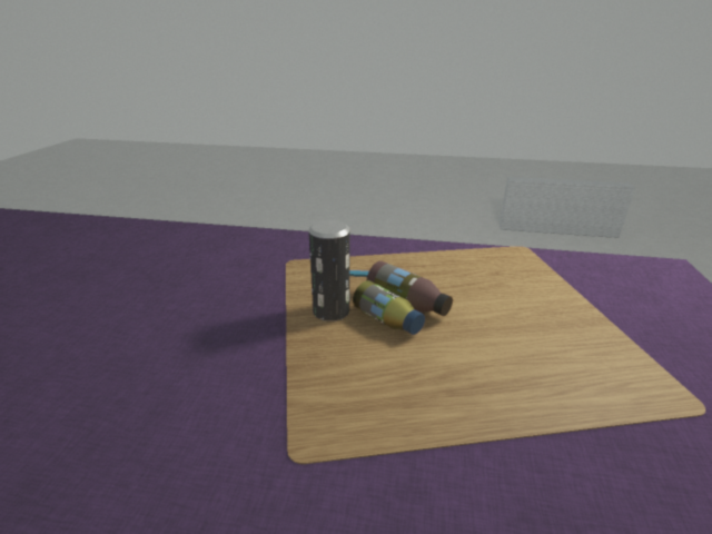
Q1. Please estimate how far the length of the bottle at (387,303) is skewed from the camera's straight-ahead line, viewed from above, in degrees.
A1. roughly 44°

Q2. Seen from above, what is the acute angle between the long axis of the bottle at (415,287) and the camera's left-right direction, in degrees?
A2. roughly 42°

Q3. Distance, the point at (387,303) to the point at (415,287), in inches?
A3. roughly 2.1 inches

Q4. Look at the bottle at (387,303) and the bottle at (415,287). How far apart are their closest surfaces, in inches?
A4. roughly 0.2 inches

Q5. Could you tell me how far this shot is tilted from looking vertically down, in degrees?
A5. roughly 61°

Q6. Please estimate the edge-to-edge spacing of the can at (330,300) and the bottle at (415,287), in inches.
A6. roughly 1.7 inches

